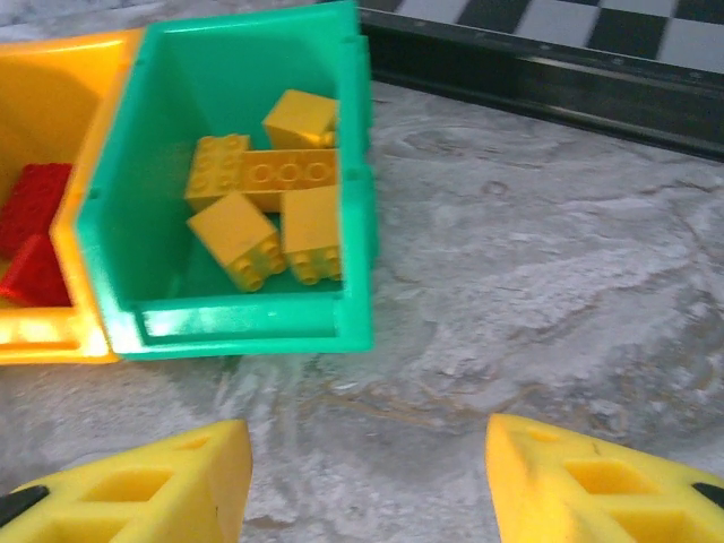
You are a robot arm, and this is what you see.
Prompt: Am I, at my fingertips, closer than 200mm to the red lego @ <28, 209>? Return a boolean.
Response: False

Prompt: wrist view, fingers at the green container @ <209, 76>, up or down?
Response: up

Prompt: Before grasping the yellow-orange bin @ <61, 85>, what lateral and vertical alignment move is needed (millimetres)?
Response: left by 186 / up by 61

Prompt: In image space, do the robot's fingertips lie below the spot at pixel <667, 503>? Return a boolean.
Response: False

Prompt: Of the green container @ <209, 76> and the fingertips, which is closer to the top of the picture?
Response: The green container @ <209, 76>

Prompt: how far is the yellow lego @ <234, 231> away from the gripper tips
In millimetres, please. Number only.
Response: 159

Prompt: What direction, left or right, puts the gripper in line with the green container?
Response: left

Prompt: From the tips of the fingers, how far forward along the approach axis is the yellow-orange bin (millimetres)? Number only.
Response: 224

